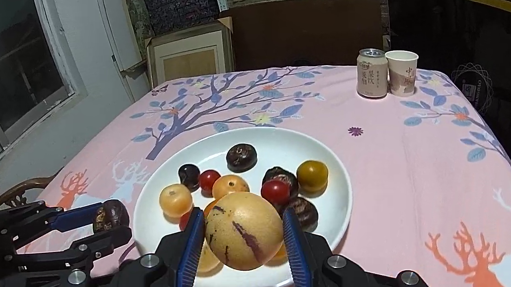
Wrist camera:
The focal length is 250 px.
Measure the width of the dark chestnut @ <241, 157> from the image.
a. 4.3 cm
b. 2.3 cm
a
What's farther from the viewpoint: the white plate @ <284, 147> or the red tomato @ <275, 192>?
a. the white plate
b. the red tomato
a
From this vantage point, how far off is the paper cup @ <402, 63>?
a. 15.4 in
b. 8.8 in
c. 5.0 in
a
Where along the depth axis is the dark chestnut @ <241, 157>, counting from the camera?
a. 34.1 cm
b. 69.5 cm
a
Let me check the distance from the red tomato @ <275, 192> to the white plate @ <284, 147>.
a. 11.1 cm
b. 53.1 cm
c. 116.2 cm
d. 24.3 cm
a
